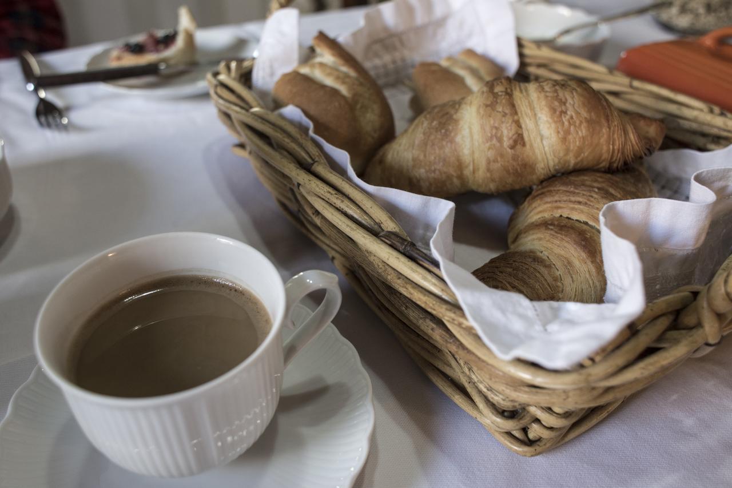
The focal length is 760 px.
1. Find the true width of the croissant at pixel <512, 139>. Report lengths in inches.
Maybe 2.5 in.
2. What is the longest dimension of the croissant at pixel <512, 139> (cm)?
About 16.6 cm.
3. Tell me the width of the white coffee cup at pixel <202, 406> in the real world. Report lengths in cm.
It's about 10.0 cm across.
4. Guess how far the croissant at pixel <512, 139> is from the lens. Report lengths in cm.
About 42.5 cm from the camera.
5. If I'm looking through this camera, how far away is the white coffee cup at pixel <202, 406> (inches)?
It's roughly 11.9 in from the lens.
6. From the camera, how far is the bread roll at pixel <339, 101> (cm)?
Looks like 46.2 cm.
